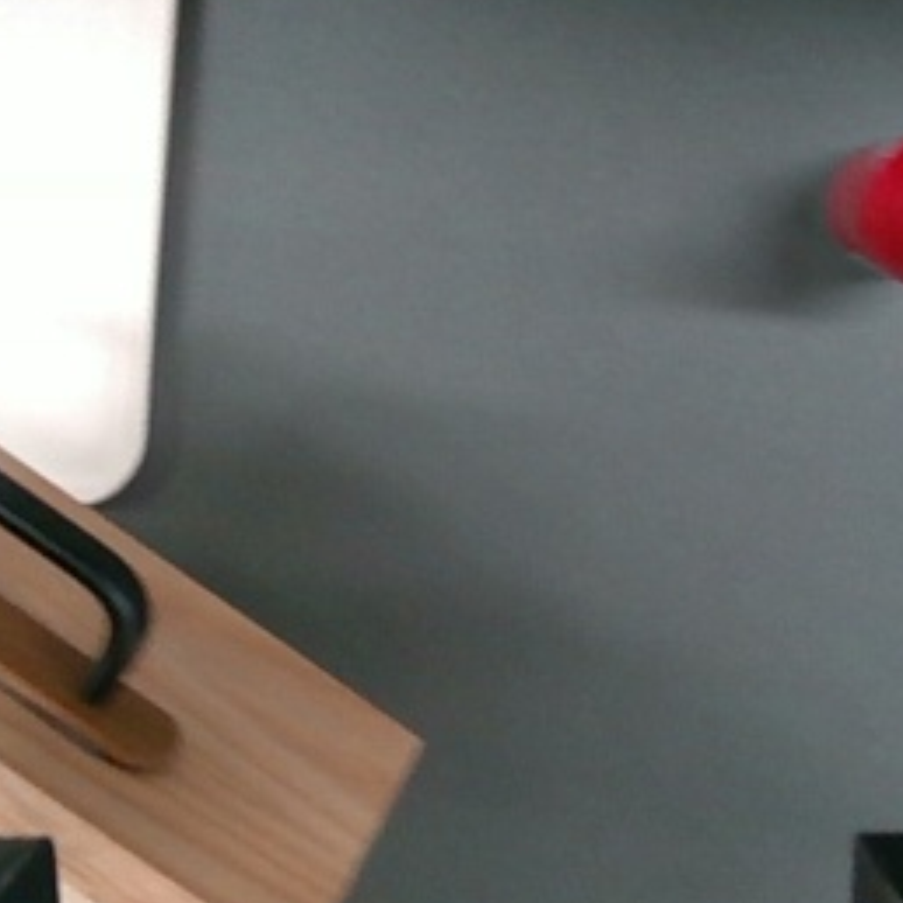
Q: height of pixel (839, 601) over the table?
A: About 0.0 cm
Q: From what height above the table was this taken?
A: About 56.5 cm
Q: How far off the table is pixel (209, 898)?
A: About 30.5 cm
